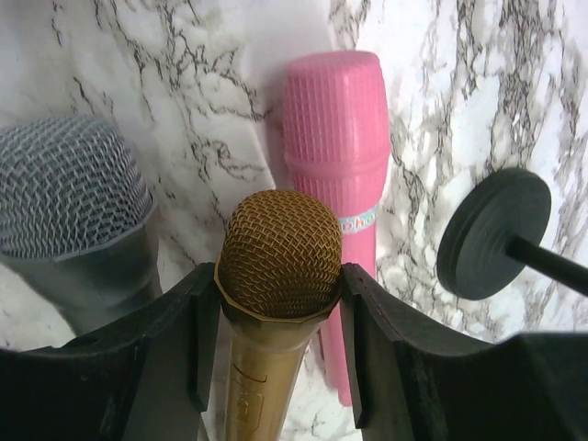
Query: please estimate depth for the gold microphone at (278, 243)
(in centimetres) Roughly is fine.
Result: 12 cm
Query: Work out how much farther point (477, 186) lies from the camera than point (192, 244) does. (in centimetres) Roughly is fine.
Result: 8 cm
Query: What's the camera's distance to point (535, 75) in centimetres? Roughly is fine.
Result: 23 cm
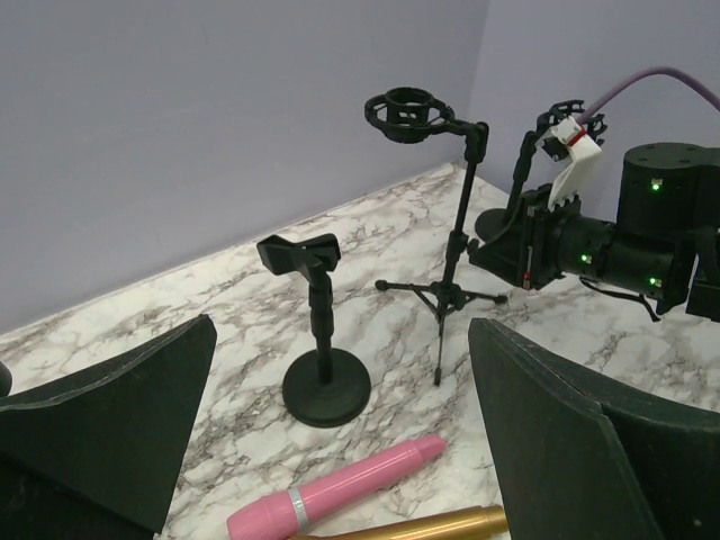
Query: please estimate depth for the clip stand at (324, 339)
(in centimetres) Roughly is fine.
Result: 48 cm
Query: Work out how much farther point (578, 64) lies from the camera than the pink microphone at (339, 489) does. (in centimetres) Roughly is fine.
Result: 30 cm
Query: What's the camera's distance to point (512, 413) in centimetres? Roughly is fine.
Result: 11 cm
